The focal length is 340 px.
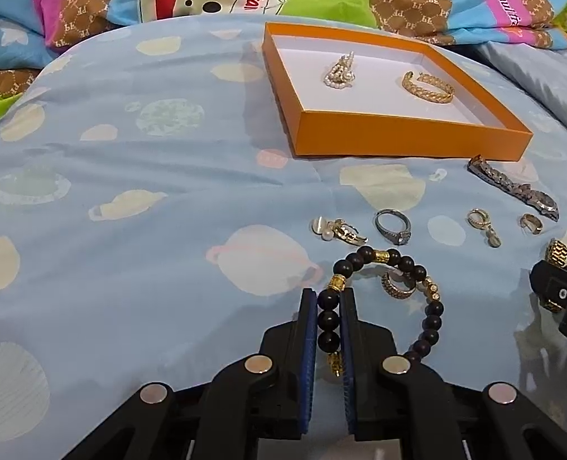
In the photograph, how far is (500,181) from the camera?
0.217m

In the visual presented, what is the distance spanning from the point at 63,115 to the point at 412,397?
29.0 cm

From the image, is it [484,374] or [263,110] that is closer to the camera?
[484,374]

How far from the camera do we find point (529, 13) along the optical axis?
480 millimetres

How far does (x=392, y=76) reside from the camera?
0.329 m

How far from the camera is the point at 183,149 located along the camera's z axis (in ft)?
0.686

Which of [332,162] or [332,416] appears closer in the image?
[332,416]

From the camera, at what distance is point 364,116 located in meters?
0.194

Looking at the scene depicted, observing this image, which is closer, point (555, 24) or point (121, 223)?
point (121, 223)

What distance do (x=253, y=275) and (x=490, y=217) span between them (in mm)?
156

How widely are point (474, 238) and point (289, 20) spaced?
0.378m

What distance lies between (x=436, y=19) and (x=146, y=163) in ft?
1.655

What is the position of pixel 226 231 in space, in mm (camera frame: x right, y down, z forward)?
(-29, 1, 170)

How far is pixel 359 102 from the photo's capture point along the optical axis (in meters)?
0.277

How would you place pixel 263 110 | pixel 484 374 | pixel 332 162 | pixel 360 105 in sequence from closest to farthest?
pixel 484 374
pixel 332 162
pixel 263 110
pixel 360 105

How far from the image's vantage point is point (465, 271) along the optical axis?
6.52 inches

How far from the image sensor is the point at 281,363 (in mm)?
84

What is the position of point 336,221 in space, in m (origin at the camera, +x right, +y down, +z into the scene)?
(0.028, -0.005, 0.180)

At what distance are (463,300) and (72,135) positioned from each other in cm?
27.1

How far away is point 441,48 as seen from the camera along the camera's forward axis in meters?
0.450

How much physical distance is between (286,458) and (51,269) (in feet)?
0.443

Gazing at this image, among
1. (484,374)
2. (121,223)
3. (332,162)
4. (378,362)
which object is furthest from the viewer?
(332,162)

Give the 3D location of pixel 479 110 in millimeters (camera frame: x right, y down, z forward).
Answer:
(194, -119, 288)
